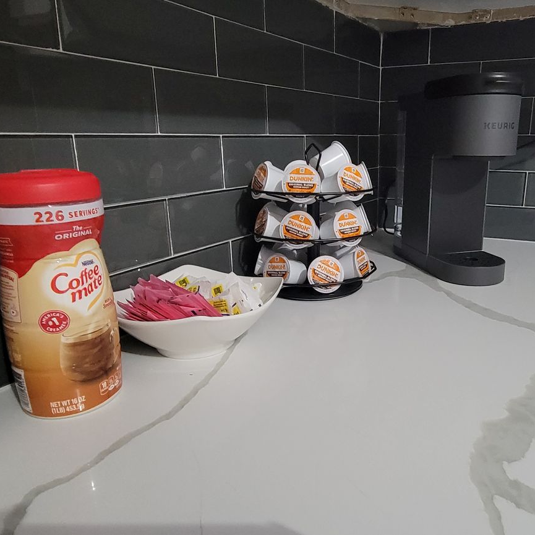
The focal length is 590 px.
The keurig coffee maker seen at column 455, row 172 is farther from the camera than pixel column 201, row 354 by 25.3 centimeters.
The image puts the coffee mate creamer container at a depth of 43.8 centimeters.
The range from the camera to pixel column 481, row 34 is 103.7 centimeters.
The actual distance between the keurig coffee maker seen at column 455, row 172 and the white ceramic bowl seen at column 197, row 326 is close to 46.0 centimeters.
The camera is separated from the white ceramic bowl by 53.9 centimeters.
The z-distance from the camera to pixel column 342, row 180 is 72.8 centimeters.
The camera is separated from the red plastic lid by 41.8 centimeters.
